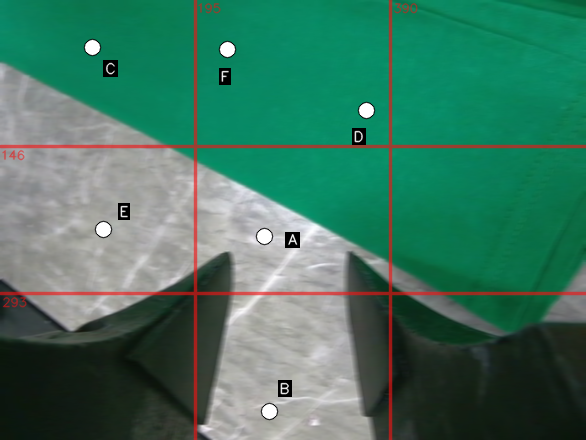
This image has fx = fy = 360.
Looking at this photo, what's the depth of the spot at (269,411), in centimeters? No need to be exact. ~24cm.
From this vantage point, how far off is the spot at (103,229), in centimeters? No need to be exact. ~28cm.
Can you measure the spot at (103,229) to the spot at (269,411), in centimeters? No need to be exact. ~18cm.
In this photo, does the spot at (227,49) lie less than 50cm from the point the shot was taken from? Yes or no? Yes.
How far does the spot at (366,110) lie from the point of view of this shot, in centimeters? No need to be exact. ~17cm.
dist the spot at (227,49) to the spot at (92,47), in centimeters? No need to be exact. ~11cm.
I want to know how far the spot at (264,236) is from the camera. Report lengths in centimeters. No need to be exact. ~22cm.
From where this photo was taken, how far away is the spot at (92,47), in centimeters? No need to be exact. ~24cm.
